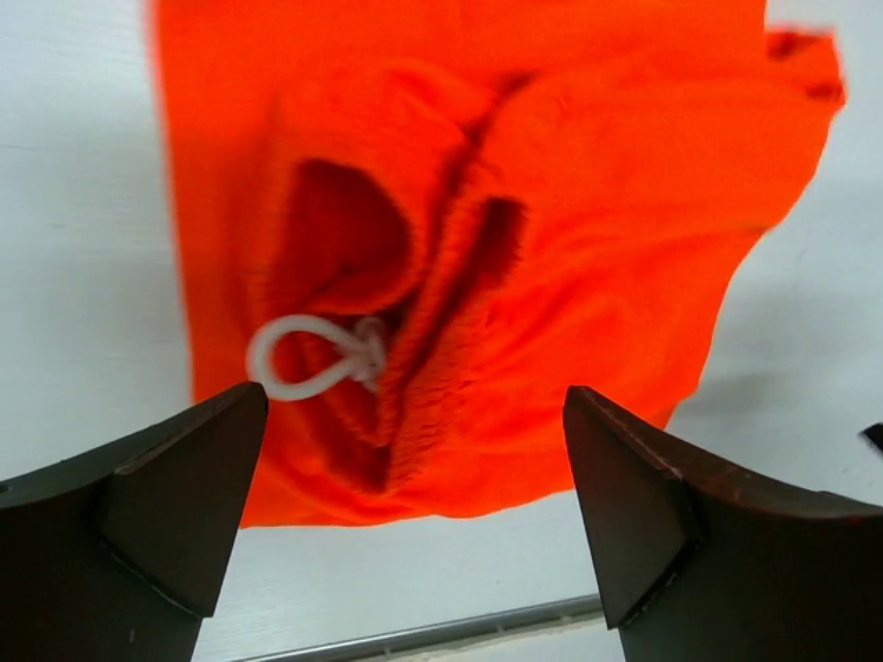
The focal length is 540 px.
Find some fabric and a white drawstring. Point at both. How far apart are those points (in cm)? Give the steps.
Fabric: at (559, 120), depth ~ 22.9 cm
White drawstring: at (363, 350), depth ~ 22.4 cm
Gap in the image plane ~ 12.8 cm
Depth gap = 22.9 - 22.4 = 0.5 cm
Total distance = sqrt(gap in the image plane**2 + depth gap**2) = sqrt(12.8**2 + 0.5**2) = 12.8 cm
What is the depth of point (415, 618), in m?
0.391
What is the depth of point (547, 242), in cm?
23.9
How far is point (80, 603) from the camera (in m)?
0.074
